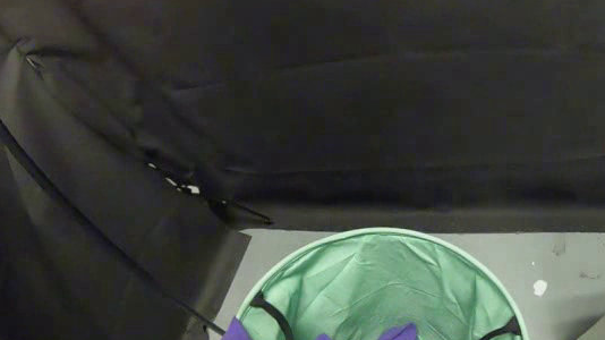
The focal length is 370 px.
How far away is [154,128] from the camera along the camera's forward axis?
88.9cm

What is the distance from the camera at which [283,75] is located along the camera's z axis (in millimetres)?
718

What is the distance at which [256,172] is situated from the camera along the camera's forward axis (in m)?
0.94

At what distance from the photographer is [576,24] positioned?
487 mm

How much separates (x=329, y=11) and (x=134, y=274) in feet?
2.50

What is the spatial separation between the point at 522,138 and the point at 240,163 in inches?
26.72

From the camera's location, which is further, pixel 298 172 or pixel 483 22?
pixel 298 172

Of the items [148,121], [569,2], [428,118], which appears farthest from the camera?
[148,121]

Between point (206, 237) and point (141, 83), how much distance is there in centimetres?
52.6

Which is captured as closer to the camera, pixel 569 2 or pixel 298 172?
pixel 569 2

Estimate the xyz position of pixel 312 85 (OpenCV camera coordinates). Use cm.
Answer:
(1.3, -19.5, 72.3)

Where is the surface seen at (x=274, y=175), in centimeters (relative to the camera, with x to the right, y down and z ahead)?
(-7.2, 1.3, 93.8)

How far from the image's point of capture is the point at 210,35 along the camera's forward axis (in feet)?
2.19

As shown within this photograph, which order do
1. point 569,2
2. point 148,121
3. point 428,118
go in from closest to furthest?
point 569,2 → point 428,118 → point 148,121

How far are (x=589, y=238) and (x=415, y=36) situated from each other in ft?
2.27

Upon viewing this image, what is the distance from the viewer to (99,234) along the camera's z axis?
74.4cm

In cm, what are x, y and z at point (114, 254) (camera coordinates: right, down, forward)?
(-45.5, 19.4, 76.2)

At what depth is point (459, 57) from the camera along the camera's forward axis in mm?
608

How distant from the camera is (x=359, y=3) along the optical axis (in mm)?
573

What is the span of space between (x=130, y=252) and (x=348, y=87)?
2.149 ft

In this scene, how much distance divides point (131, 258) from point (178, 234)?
0.554 feet

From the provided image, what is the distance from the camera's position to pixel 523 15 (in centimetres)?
51.1
